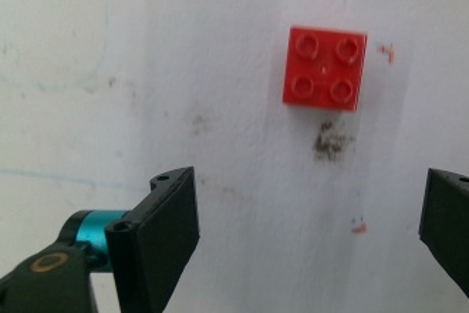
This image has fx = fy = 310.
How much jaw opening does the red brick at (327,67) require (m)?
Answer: ~0.037m
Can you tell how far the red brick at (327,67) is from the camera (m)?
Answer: ~0.149m
